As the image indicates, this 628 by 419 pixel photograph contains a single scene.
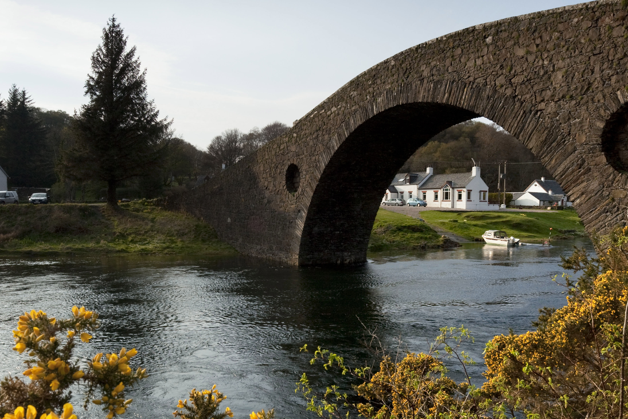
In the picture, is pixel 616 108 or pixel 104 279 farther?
pixel 104 279

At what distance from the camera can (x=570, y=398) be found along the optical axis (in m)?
4.50

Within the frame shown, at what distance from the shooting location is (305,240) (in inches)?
773

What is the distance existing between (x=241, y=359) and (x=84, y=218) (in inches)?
899

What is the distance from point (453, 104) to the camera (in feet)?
39.4

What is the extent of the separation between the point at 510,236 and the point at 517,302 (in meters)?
19.8

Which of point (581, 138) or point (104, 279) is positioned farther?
point (104, 279)

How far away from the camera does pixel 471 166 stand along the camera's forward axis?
205ft

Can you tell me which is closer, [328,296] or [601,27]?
[601,27]

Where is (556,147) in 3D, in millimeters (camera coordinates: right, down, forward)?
(4078, -1031, 9331)

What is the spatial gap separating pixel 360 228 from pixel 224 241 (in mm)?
8312

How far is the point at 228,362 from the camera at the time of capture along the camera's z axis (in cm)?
832

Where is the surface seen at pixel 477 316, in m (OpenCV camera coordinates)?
(3.43, 2.27, 11.30)

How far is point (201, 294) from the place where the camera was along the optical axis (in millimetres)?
14216

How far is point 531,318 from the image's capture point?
1112cm

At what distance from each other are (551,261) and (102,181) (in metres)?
24.9

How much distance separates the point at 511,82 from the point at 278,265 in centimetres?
1235

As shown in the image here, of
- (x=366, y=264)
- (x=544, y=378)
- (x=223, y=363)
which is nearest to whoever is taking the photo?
(x=544, y=378)

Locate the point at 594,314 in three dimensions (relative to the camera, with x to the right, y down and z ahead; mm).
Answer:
(2499, 944, 4838)

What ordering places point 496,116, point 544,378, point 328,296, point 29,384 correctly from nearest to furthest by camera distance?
point 29,384, point 544,378, point 496,116, point 328,296

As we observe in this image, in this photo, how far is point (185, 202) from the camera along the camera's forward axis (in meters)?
30.3

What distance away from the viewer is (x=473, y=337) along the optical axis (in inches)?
367

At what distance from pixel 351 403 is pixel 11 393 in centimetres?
486
